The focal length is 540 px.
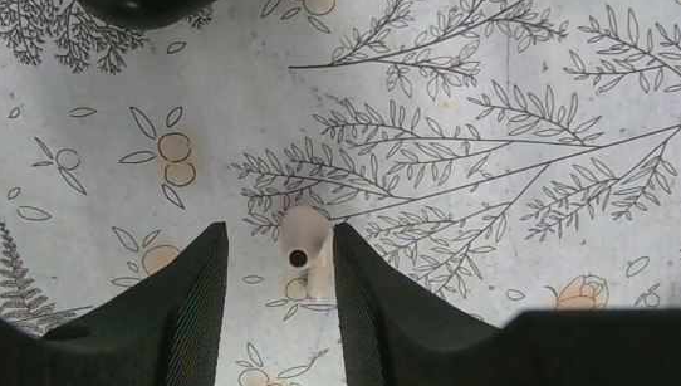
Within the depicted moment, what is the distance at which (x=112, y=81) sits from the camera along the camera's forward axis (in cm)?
14.5

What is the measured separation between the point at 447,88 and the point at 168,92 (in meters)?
0.079

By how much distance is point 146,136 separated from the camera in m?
0.151

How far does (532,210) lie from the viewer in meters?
0.172

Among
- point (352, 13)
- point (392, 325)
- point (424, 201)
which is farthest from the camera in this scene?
point (424, 201)

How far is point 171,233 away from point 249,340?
1.73 inches

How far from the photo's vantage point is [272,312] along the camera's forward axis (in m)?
0.174

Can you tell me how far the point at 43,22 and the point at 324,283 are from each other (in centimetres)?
11.2

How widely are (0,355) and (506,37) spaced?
148 millimetres

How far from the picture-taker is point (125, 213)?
157 millimetres

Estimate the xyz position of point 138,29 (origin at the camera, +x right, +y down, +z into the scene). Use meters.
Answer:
(-0.051, -0.041, 0.129)

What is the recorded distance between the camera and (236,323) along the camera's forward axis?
17.3cm

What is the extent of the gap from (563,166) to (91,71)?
0.141 m

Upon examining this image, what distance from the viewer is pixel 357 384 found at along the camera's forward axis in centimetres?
10.4

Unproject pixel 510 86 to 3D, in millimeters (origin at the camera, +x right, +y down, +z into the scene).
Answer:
(48, -31, 158)

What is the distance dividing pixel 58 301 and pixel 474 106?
0.141 meters

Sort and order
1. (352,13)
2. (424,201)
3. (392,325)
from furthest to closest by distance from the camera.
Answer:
(424,201) > (352,13) > (392,325)

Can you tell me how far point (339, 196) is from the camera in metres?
0.163

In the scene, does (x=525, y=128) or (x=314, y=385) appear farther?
(x=314, y=385)

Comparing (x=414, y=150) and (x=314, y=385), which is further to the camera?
(x=314, y=385)

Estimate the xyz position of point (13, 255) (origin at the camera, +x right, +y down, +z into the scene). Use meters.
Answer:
(-0.101, 0.019, 0.158)

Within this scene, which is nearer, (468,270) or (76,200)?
(76,200)

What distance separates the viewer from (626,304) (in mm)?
186
